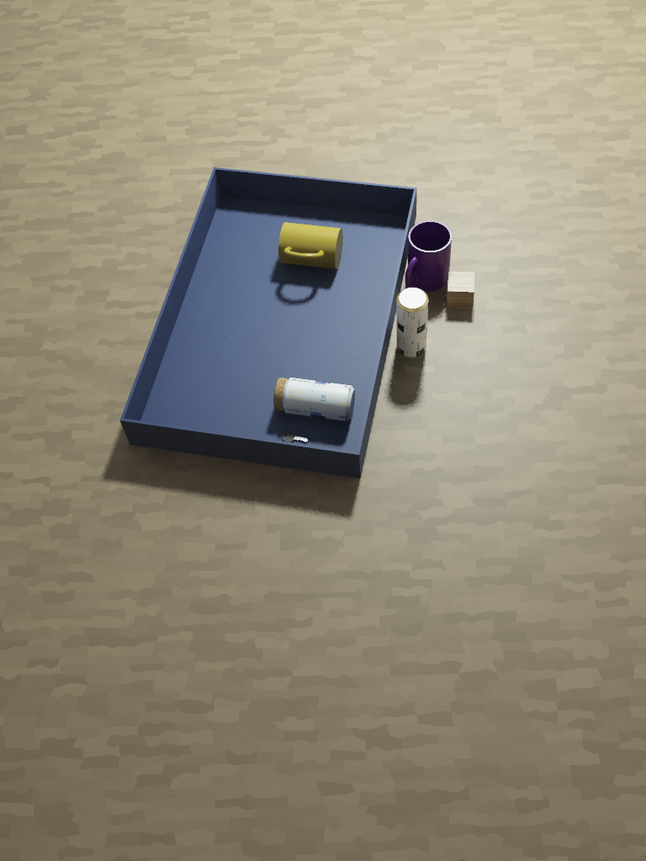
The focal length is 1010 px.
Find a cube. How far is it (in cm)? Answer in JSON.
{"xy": [460, 290], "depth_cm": 180.5}
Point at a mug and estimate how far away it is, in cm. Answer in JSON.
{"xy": [426, 263], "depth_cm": 180.6}
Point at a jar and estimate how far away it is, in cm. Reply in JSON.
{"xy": [315, 398], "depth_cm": 168.2}
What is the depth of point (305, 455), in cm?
163.4
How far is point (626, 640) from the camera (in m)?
1.487
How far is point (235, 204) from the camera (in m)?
2.016
